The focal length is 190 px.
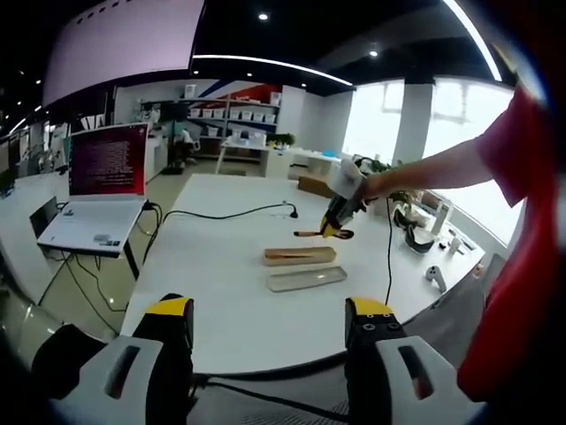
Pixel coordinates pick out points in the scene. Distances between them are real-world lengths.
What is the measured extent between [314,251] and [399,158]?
3055mm

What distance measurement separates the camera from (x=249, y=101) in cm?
514.7

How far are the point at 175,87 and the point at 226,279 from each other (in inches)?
268.14

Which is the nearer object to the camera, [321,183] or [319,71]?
[321,183]

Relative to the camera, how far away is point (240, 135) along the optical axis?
5.362m

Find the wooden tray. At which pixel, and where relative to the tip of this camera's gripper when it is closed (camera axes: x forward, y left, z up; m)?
(299, 256), offset (0.435, -0.070, -0.076)

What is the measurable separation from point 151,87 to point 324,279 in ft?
23.739

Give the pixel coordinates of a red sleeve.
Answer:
(517, 168)

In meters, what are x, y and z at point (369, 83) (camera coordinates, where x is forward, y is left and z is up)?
(3.250, -2.201, 3.135)

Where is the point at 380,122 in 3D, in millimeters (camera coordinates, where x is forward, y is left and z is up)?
(3136, -2170, 1932)

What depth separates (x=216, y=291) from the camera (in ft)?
1.317

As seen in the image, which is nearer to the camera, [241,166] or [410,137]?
[410,137]

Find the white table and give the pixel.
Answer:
(212, 292)

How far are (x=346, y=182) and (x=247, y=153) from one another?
5.357m

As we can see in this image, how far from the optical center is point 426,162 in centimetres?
28.9

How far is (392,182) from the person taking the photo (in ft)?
1.143

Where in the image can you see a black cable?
[220, 218]

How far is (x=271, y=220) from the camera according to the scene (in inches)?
30.45

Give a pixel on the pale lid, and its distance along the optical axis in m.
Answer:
(306, 278), 0.495 m

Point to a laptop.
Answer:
(99, 190)

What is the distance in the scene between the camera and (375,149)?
336.7 centimetres

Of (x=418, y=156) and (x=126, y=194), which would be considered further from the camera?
(x=418, y=156)

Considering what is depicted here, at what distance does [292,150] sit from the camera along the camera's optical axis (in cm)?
356.0
